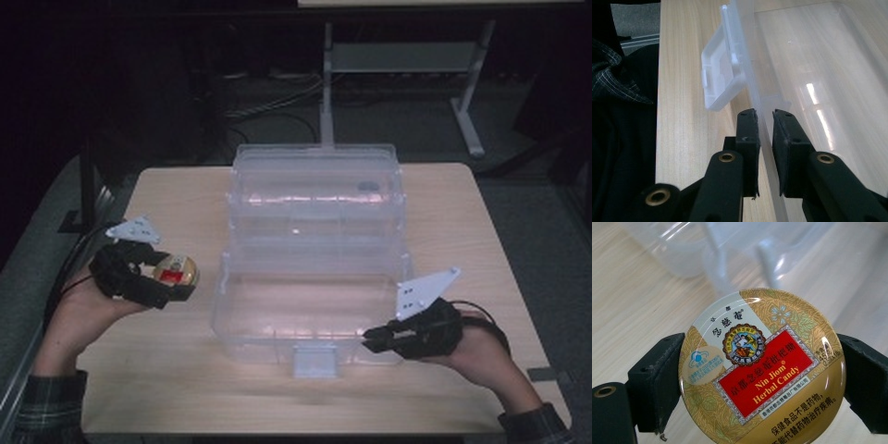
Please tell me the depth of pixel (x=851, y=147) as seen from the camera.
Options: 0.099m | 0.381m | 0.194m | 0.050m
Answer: 0.194m
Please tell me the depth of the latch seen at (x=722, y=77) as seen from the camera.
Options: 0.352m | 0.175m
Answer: 0.175m
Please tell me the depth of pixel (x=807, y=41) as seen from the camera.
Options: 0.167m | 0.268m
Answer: 0.268m
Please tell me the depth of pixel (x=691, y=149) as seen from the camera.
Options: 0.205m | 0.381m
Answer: 0.205m
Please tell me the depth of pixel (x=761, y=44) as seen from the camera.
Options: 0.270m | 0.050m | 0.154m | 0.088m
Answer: 0.270m
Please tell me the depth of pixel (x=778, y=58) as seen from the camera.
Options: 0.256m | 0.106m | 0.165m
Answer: 0.256m
